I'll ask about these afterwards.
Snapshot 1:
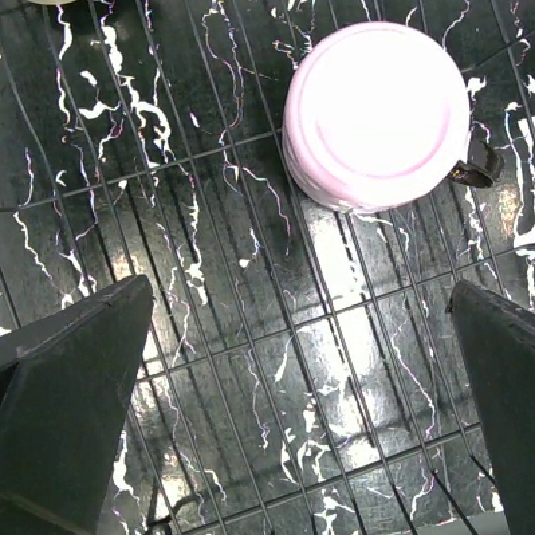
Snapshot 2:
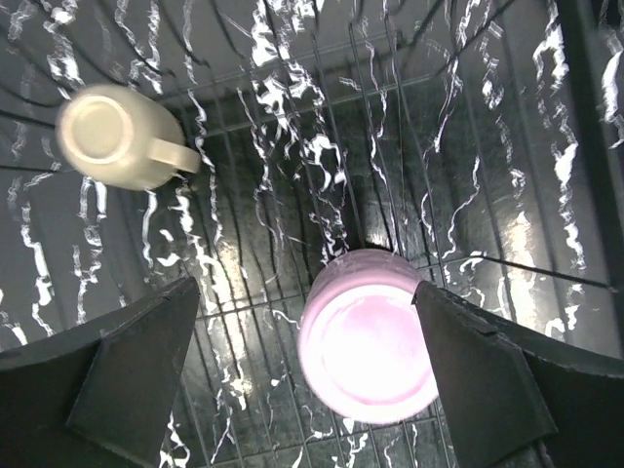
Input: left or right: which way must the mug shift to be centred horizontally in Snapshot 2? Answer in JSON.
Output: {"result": "right"}
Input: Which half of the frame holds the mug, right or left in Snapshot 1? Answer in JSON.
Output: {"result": "right"}
